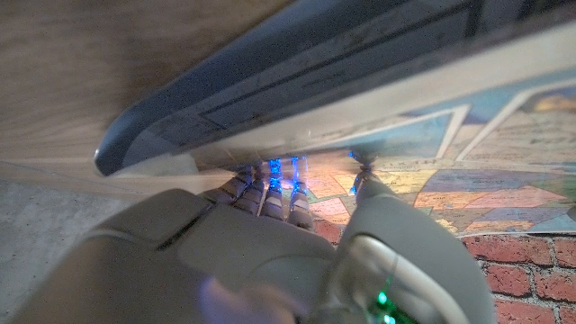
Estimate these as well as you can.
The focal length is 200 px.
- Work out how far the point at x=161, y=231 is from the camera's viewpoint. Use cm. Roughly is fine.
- 7 cm.
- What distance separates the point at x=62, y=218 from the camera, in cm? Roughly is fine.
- 43 cm.
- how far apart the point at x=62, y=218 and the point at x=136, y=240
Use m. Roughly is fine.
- 0.59 m.
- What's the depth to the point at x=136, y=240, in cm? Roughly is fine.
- 6 cm.
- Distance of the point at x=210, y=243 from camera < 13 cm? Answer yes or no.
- Yes.
